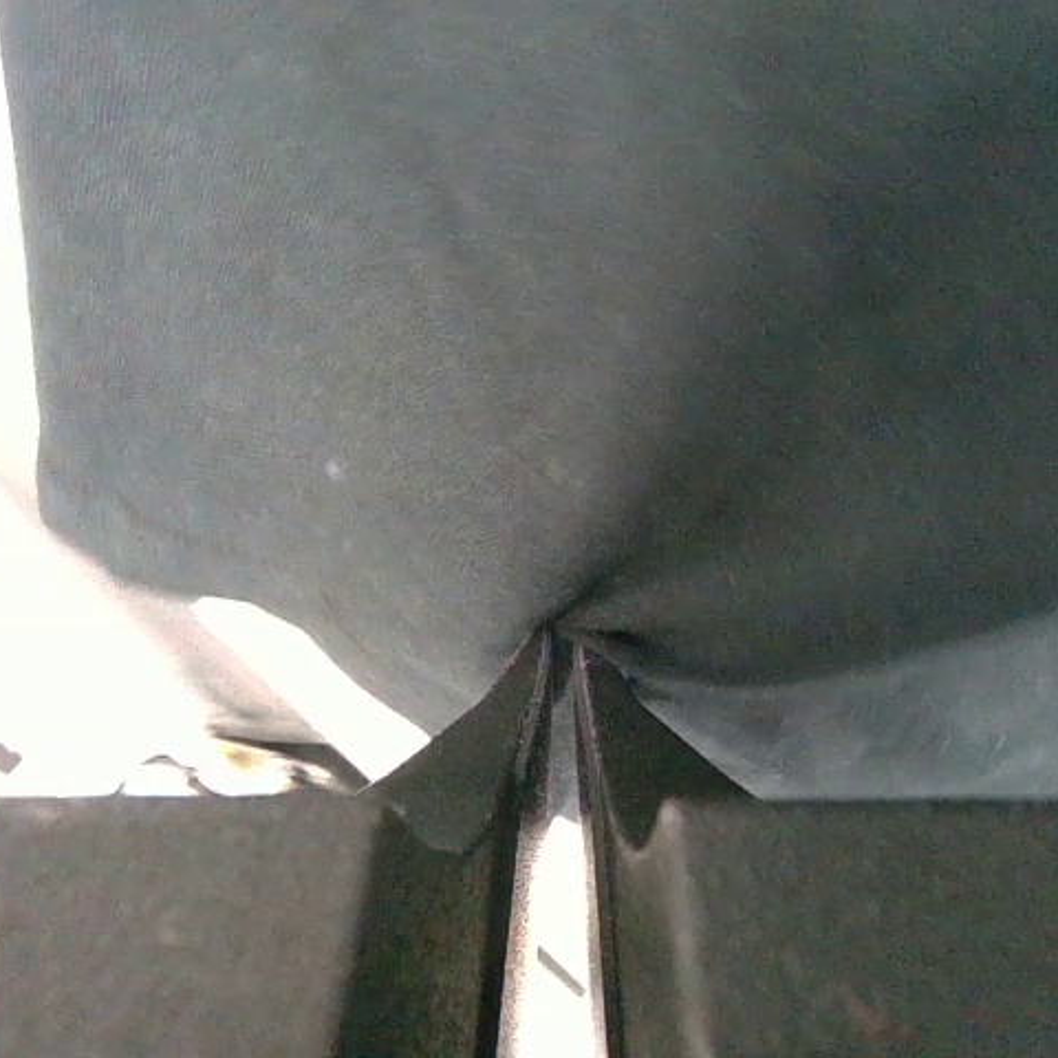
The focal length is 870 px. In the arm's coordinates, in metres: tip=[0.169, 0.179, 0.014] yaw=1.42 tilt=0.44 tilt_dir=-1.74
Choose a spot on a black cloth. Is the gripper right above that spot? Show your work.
Black cloth: at (772, 347)
Going straight down, the gripper lands at: (568, 637)
Offset right in the image ~ 0.023 m
Offset up in the image ~ 0.066 m
Image right, in the arm's axes = (cos(yaw), sin(yaw)) = (cos(1.42), sin(1.42)) = (0.150, 0.989)
Image up, in the arm's axes = (-sin(yaw), cos(yaw)) = (-0.989, 0.150)
Move = offset right * image right + offset up * image up = 0.023 * (0.150, 0.989) + 0.066 * (-0.989, 0.150) = (-0.062, 0.033) m
Goal = tip + move = (0.169, 0.179) + (-0.062, 0.033) = (0.107, 0.212) m
Length of the move = sqrt((-0.062)**2 + 0.033**2) = 0.070 m
Lined up (within 0.02 m)? 0.070 >= 0.02, so no
